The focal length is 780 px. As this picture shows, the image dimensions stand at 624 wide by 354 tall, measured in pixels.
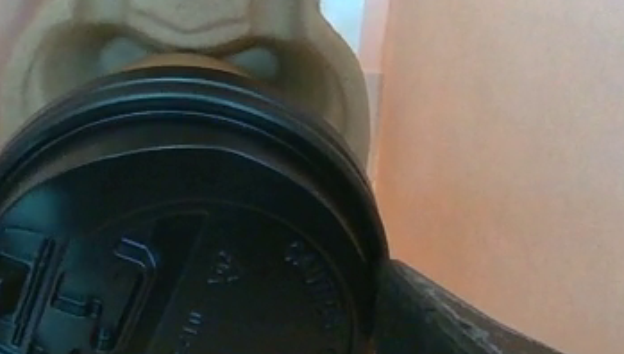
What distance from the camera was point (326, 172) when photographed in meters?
0.140

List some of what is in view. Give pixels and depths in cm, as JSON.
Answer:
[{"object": "takeout coffee", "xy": [168, 283], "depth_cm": 13.4}]

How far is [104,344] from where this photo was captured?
0.446 feet

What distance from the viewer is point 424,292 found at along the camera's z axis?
129 millimetres

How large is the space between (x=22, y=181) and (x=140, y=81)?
0.090 ft

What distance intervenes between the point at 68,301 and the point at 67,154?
26 millimetres

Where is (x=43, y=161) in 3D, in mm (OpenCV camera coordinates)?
(-46, -3, 129)

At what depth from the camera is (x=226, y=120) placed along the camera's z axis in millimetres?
135

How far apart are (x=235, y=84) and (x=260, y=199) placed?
0.022m

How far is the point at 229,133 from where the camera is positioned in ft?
0.434

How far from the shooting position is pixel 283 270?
0.448 ft

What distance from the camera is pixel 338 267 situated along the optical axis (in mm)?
138

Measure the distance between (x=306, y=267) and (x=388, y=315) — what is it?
0.018 meters

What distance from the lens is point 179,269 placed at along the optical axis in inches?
5.27

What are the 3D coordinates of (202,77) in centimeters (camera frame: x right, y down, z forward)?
(-2.0, -1.8, 13.9)
